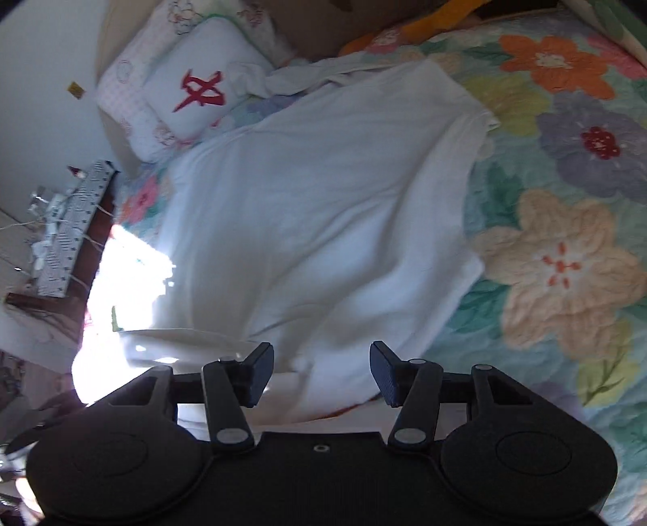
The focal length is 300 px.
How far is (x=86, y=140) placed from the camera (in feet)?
3.236

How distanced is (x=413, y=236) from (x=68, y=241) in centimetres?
143.8

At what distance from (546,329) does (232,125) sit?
0.657 meters

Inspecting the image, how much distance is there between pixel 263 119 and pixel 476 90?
14.56 inches

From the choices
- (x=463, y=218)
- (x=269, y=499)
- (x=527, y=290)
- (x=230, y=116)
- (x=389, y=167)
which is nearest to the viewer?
(x=269, y=499)

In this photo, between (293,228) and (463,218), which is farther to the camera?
(293,228)

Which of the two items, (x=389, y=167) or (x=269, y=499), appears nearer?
(x=269, y=499)

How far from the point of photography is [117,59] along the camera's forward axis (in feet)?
1.789

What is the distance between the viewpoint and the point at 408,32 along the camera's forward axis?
36.0 cm

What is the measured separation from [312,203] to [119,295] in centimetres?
54.6

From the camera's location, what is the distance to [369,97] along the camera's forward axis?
35.9 centimetres

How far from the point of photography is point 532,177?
0.227 meters

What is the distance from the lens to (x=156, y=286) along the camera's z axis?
0.508 metres

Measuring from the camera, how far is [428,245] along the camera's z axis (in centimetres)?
25.7

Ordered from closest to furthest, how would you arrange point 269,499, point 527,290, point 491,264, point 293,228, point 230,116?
point 269,499 → point 527,290 → point 491,264 → point 293,228 → point 230,116

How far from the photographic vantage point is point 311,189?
36.6 cm

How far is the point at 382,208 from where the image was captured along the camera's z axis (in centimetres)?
29.3

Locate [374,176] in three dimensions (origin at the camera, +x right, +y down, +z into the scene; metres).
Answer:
(0.060, -0.117, 0.321)

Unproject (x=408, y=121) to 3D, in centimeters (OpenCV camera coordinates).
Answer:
(10.9, -19.8, 32.6)

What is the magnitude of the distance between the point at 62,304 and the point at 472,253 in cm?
208.5

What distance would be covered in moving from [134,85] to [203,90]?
297 millimetres

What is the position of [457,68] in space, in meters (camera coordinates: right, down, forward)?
(0.196, -0.306, 0.321)

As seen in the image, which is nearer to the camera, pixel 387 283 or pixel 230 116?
pixel 387 283
